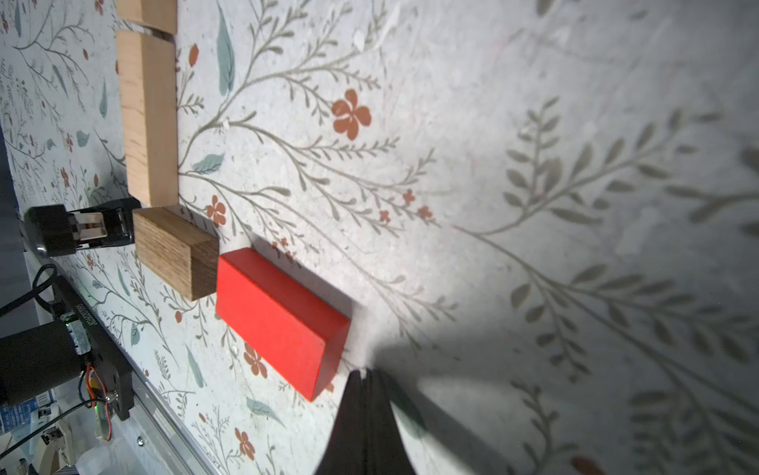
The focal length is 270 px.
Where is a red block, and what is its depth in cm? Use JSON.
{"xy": [279, 317], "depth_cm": 9.8}
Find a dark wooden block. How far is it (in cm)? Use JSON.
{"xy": [172, 250], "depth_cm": 13.4}
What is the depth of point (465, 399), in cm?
8.5
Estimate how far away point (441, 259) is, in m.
0.080
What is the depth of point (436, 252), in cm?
8.1
